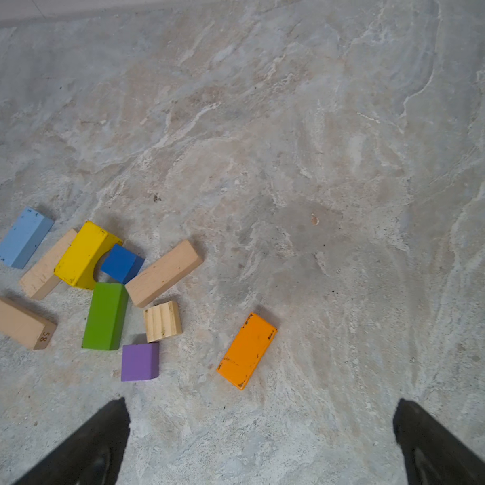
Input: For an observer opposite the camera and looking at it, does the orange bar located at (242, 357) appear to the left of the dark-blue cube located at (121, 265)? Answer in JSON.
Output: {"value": "yes"}
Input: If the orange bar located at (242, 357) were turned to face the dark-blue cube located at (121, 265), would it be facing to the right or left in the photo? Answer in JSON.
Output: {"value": "left"}
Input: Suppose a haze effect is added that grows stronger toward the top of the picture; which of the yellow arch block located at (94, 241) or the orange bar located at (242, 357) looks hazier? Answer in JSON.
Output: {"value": "the yellow arch block"}
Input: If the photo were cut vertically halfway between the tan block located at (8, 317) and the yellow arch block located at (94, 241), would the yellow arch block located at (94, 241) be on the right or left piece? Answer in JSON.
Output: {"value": "right"}
